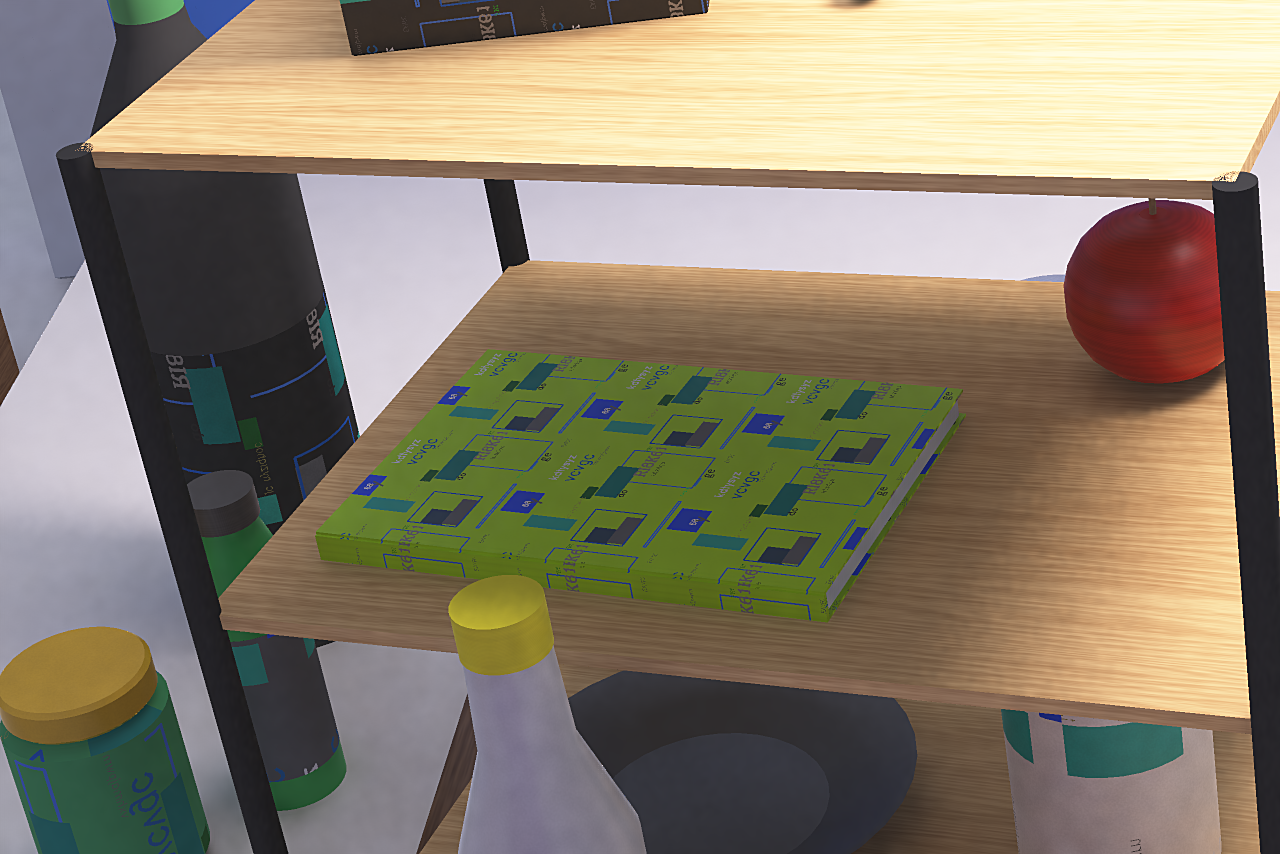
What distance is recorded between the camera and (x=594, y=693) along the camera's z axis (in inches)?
48.13

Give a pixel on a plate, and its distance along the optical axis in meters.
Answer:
(748,762), 1.190 meters

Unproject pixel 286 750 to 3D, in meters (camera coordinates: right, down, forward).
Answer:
(-0.145, 0.133, 1.217)

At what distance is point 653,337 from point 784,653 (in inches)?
9.13

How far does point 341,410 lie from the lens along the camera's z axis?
130.9 cm

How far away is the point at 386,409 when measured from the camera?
1.131 metres

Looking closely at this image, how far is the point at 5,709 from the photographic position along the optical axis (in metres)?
1.152

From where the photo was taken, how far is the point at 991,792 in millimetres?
1155

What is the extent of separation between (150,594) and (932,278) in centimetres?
44.7

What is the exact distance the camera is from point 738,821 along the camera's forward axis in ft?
3.799

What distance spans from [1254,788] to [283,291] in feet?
1.486

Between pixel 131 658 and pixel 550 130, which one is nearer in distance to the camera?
pixel 550 130

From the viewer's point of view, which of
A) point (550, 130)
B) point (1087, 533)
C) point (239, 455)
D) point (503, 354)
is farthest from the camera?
point (239, 455)

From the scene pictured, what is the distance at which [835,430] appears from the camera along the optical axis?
40.93 inches

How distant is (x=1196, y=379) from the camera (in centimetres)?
105.2

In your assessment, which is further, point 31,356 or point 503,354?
point 31,356

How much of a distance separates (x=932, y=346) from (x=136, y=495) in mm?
530

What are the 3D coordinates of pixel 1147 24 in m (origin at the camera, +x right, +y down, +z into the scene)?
(0.152, -0.121, 0.887)

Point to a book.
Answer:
(650,481)
